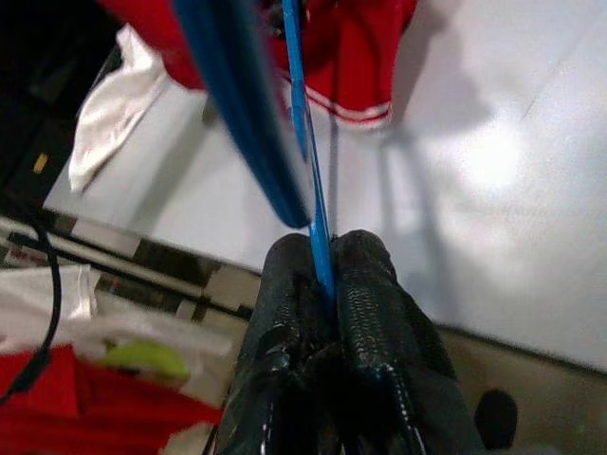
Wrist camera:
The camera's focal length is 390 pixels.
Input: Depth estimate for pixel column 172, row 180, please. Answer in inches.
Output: 14.6 in, roughly.
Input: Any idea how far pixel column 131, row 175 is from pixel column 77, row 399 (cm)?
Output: Close to 56.9 cm.
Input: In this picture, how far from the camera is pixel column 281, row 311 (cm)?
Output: Estimated at 6.5 cm.
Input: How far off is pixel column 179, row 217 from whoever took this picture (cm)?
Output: Depth: 32.1 cm.
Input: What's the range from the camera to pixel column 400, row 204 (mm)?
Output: It's roughly 167 mm from the lens.
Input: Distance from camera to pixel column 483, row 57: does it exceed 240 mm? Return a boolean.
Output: false
